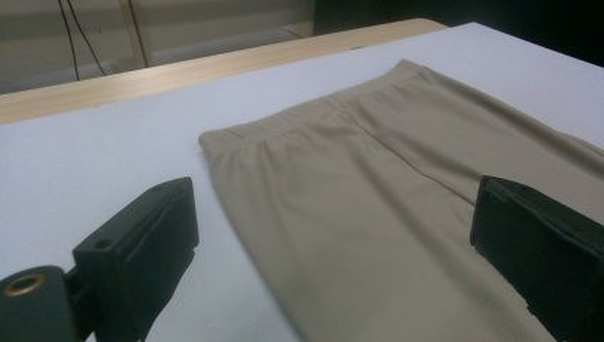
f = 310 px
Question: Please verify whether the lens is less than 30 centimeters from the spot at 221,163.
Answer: Yes

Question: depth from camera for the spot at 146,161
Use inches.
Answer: 8.8 inches

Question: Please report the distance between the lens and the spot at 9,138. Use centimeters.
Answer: 22.6 centimeters

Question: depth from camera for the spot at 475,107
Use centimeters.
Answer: 32.6 centimeters

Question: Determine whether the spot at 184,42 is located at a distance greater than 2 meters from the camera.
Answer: No

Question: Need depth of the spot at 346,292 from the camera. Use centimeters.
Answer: 16.5 centimeters

